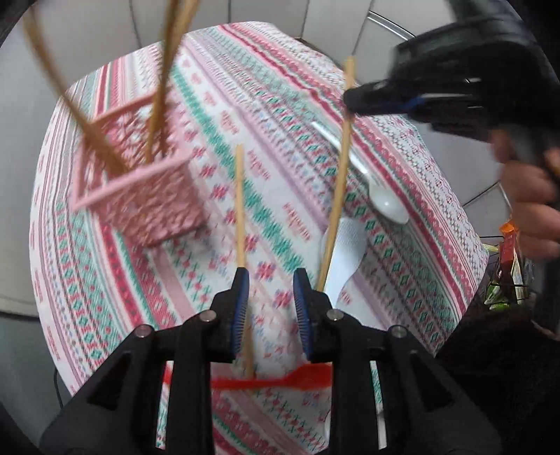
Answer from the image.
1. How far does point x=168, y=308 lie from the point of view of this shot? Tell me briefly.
The distance between the lens and point x=168, y=308 is 16.9cm.
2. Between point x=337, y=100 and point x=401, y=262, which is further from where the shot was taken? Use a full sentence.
Looking at point x=401, y=262 and point x=337, y=100, the one further back is point x=337, y=100.
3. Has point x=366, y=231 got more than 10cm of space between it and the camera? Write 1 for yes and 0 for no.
1
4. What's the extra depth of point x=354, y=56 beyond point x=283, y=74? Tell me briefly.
The depth offset of point x=354, y=56 relative to point x=283, y=74 is 37.2cm.
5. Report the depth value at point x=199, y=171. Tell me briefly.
Point x=199, y=171 has a depth from the camera of 21.5cm.
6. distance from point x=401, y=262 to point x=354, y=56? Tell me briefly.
The distance of point x=401, y=262 from point x=354, y=56 is about 90.9cm.
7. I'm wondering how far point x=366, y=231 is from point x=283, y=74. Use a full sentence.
In the real scene, point x=283, y=74 and point x=366, y=231 are separated by 27.6cm, point to point.
